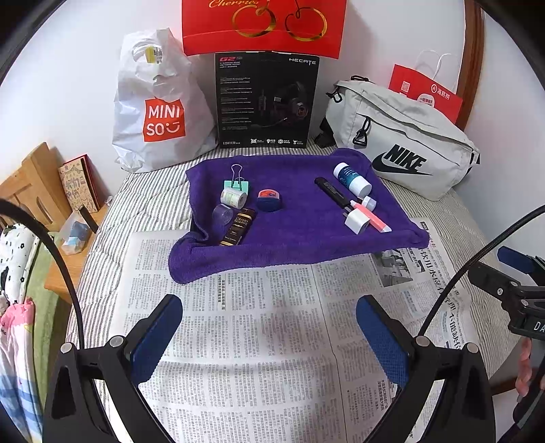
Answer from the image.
If I'm looking through this camera, how far away is the blue-red sharpener at (268, 199)? -> I'd say 12.4 in.
What's the distance to the newspaper at (258, 340) from the camera position? -> Approximately 8.2 in.
Where along the depth axis is the black headset box at (266, 102), counting from the camera? -> Somewhere near 14.9 in.
distance from camera to the white-blue bottle at (352, 179)? -> 13.7 in.
The brown bar at (238, 226) and the green binder clip at (236, 184): which one is nearer to the camera? -> The brown bar is nearer the lens.
Let me know the depth of the white charger at (357, 222). -> The depth is 11.5 in.
nearer the camera? point (288, 81) or the white Miniso bag at (157, 109) -> The white Miniso bag at (157, 109), I think.
How far back from the lens is point (140, 79)? -> 8.5 in or so.
